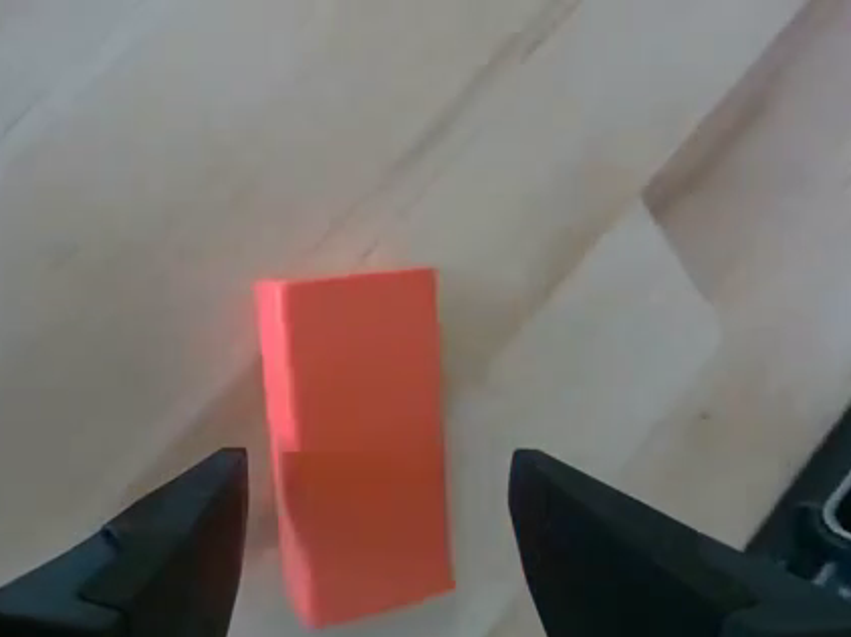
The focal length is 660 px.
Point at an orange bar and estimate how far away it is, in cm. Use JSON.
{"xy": [353, 444], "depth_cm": 11.2}
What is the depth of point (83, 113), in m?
0.103
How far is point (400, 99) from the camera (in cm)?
12.1
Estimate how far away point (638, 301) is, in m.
0.149
